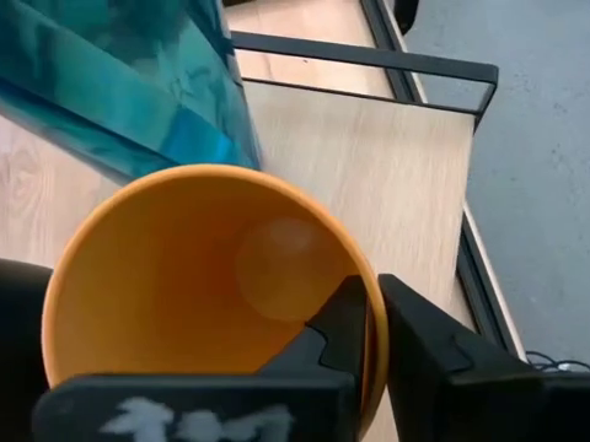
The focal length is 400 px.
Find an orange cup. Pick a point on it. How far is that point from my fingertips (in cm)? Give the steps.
Where the fingertips would meet: pixel (370, 290), depth ≈ 10.9 cm
Orange cup: pixel (208, 259), depth ≈ 14.5 cm
Forward = object depth − fingertip depth = 14.5 − 10.9 = 3.6 cm
Right of the fingertips ≈ -5.6 cm
Down from the fingertips ≈ -0.5 cm
Total distance = √(forward² + right² + down²) = √(3.6² + (-5.6)² + (-0.5)²) = 6.7 cm
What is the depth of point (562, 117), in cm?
130.3
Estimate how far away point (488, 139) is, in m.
1.281
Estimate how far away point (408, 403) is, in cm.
7.6
